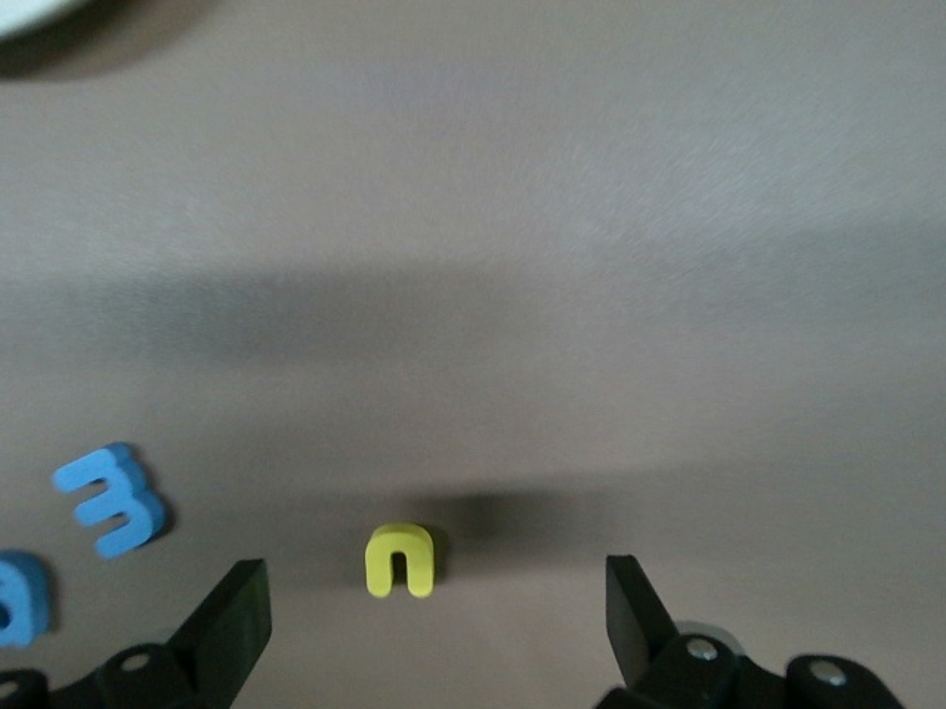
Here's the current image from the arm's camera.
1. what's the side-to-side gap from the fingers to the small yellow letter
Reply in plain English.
Taken left-right from the claw, the small yellow letter is located 12 mm left.
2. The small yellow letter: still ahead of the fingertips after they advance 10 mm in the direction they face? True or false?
true
